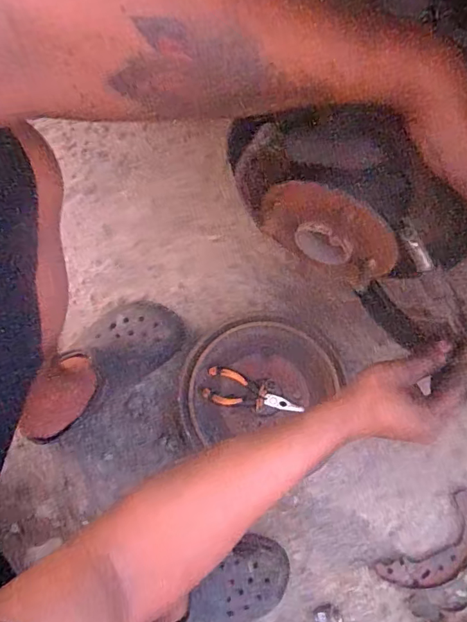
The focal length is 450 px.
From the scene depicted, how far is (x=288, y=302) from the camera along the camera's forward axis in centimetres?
73.5

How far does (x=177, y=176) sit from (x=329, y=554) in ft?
2.140

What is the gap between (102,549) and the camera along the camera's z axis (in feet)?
1.083

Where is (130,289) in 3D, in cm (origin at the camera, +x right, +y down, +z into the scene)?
(-16.4, -3.4, 74.3)

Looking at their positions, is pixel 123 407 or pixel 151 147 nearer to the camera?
pixel 123 407

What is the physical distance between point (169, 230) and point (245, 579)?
0.538 metres

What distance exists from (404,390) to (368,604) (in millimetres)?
415

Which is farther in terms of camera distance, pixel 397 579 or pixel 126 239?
pixel 126 239

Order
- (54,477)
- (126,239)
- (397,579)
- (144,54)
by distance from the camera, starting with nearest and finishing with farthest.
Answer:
1. (144,54)
2. (397,579)
3. (54,477)
4. (126,239)

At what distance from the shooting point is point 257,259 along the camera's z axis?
74.7 cm

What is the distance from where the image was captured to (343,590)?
0.618 metres

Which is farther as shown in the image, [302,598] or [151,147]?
[151,147]

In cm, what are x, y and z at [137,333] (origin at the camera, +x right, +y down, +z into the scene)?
(-13.5, 3.3, 65.8)

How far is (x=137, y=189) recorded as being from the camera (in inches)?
31.41

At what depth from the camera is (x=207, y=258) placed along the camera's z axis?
2.462 ft

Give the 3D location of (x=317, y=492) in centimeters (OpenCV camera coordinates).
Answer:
(12.7, 27.1, 65.7)

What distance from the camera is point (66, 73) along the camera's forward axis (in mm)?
208

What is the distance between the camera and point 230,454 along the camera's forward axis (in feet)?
1.235

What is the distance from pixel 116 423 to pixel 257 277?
31.6 centimetres

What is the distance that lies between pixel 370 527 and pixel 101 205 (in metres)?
0.668

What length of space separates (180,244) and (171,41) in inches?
21.70

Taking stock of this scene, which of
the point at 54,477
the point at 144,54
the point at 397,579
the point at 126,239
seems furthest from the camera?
the point at 126,239

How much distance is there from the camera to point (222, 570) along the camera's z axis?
0.594 meters
